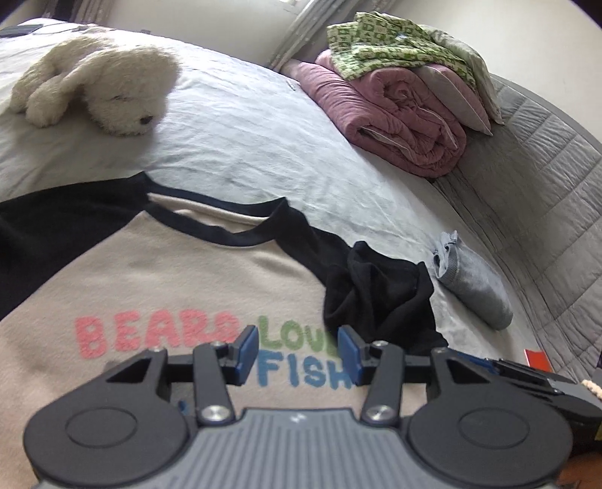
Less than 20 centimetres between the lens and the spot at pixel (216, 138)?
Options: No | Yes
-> No
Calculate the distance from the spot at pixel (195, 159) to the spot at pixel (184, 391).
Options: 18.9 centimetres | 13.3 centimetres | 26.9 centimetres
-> 26.9 centimetres
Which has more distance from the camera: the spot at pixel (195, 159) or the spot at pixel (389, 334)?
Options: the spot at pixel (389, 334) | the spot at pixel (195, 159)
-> the spot at pixel (195, 159)
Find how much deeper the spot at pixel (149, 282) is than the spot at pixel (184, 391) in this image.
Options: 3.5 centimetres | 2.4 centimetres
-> 3.5 centimetres
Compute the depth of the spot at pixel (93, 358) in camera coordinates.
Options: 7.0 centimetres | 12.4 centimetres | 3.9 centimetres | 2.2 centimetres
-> 12.4 centimetres
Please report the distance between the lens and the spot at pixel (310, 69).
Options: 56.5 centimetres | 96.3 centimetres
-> 96.3 centimetres
